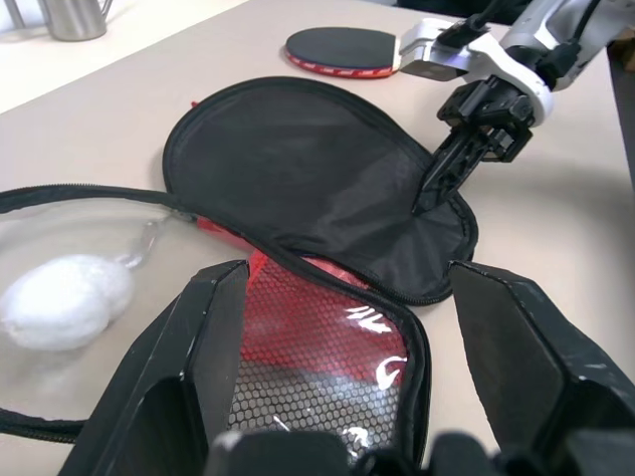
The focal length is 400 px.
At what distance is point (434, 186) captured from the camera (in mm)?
293

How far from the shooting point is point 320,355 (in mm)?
209

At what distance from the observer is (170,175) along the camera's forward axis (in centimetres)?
30.8

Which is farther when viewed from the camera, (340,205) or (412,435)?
(340,205)

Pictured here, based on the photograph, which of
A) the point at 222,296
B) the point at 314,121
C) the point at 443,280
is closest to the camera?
the point at 222,296

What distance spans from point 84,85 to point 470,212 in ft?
1.413

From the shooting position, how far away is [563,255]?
0.284 metres

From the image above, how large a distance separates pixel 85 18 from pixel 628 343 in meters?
0.703

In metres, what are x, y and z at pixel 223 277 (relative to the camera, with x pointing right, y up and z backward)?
(-0.019, -0.008, -0.081)

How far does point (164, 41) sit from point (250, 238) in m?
0.434

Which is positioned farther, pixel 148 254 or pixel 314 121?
pixel 314 121

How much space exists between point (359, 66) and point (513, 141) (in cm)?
25.6

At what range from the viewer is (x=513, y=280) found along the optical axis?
0.078 m

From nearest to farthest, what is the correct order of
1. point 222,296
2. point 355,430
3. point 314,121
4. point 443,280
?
1. point 222,296
2. point 355,430
3. point 443,280
4. point 314,121

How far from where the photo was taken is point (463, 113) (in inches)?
10.61

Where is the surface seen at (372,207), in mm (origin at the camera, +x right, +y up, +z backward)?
(41, 23, -298)

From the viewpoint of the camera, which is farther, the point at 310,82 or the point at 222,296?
the point at 310,82

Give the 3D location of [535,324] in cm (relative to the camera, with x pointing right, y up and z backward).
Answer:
(3.7, -1.5, -6.7)

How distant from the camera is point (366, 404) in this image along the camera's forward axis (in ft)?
0.638

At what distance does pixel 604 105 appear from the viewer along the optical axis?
17.71 inches

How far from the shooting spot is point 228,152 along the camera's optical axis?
33.3cm

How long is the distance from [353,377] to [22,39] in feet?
2.151

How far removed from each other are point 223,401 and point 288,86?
380 millimetres
